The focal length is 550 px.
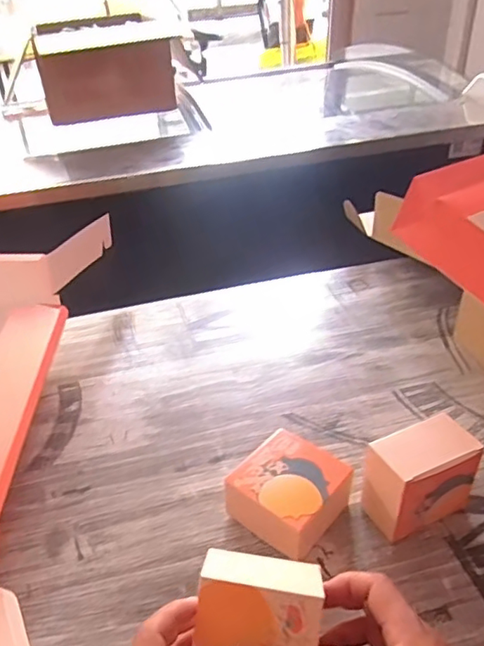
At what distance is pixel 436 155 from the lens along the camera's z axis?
1289 mm

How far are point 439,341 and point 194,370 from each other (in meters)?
0.33

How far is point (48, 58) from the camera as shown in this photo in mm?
1256

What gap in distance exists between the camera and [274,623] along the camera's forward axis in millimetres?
364

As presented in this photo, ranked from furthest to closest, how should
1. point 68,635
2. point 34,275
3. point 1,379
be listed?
point 34,275 → point 1,379 → point 68,635

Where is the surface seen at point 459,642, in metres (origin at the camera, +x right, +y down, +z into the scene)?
(0.172, 0.252, 0.431)

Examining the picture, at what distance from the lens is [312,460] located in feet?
1.70

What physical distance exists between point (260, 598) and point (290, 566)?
5.1 centimetres

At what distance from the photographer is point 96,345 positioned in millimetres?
774

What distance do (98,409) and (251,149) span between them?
1940 millimetres

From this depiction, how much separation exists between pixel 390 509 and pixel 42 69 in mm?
1209

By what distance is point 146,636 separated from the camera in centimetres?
34.3

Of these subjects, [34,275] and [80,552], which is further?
[34,275]

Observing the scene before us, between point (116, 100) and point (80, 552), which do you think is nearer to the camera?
point (80, 552)

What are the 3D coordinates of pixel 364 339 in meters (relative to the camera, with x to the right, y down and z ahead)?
(0.165, 0.024, 0.756)

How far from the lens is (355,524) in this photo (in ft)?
1.71

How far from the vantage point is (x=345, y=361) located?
2.367 ft

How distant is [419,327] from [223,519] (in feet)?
1.31

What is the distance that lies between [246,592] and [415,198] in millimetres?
444

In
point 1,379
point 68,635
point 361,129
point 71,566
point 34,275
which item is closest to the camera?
point 68,635

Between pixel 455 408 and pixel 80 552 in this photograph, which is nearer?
pixel 80 552

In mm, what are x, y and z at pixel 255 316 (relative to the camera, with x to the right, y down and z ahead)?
(19, -8, 808)

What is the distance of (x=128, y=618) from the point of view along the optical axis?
0.45m
